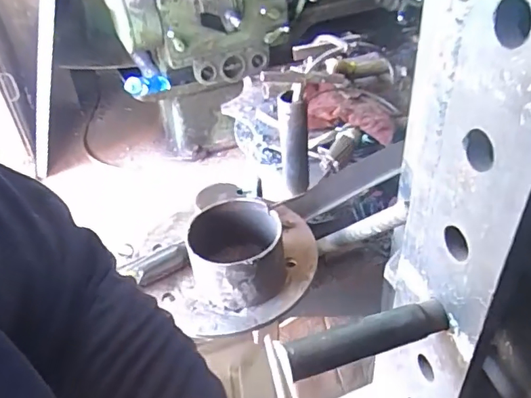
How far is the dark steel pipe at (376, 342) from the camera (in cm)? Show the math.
Endpoints: (289, 363), (445, 311)
Real span: about 15.1 cm
Span in pixels = sqrt((445 - 289)^2 + (363 - 311)^2) = 164 px
Focal length: about 500 px
Depth = focal length * real span / span in pixels = 500 * 15.1 / 164 = 46.0 cm
